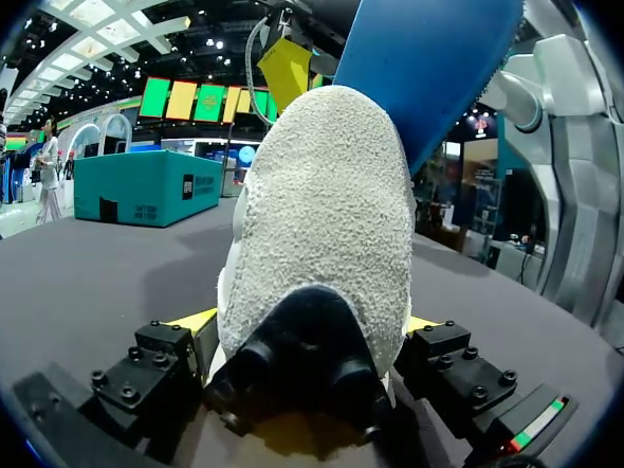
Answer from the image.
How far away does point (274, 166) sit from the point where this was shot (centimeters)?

6.6 cm

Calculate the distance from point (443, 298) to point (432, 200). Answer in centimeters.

284.4 cm

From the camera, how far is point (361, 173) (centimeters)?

6.3 cm

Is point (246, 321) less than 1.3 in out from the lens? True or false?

false

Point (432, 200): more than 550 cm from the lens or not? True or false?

false

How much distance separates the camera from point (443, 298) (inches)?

8.2 in

